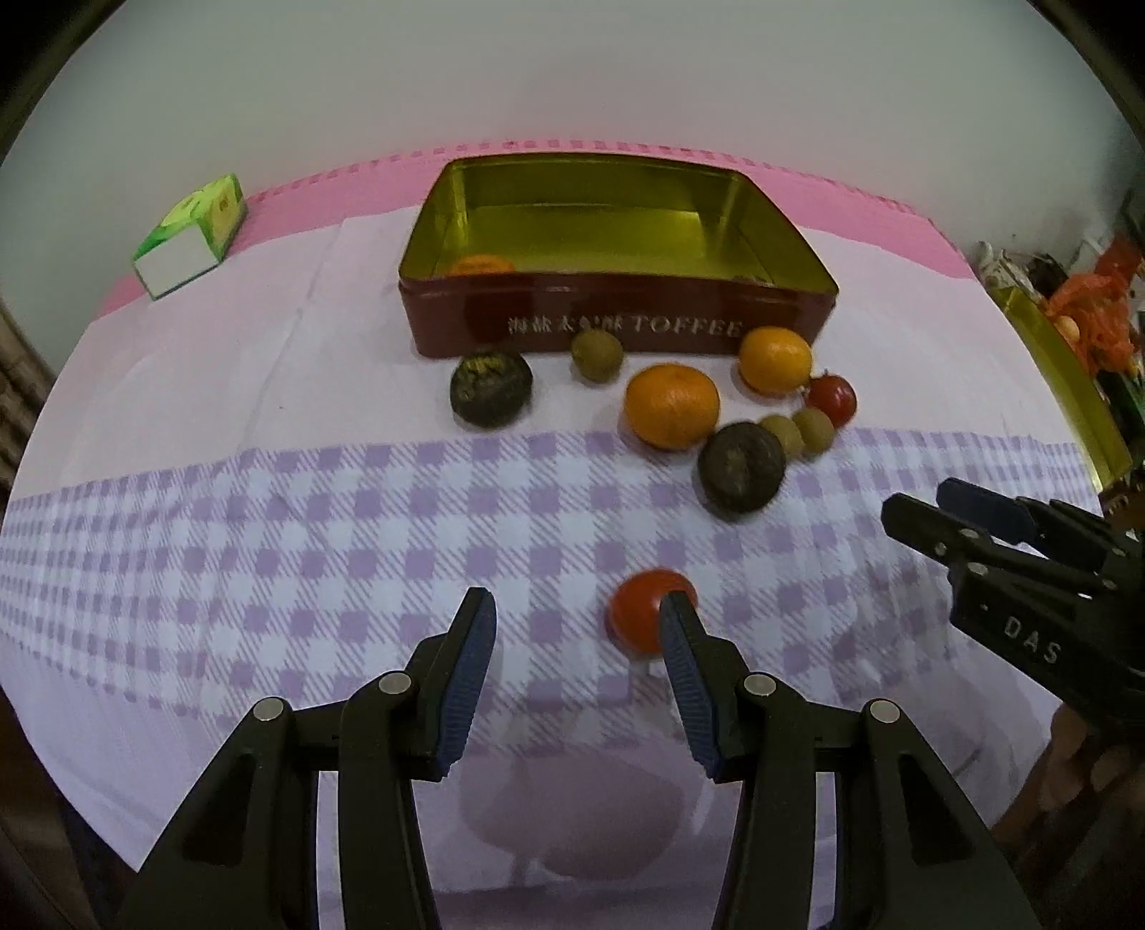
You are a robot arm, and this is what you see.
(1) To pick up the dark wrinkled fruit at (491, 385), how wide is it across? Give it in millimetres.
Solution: 36 mm.
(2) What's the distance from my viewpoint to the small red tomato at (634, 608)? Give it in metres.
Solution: 0.140 m.
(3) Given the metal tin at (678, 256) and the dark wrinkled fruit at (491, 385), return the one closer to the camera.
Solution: The dark wrinkled fruit.
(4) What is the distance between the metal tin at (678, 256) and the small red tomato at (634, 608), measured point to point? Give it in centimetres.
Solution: 24.9 cm.
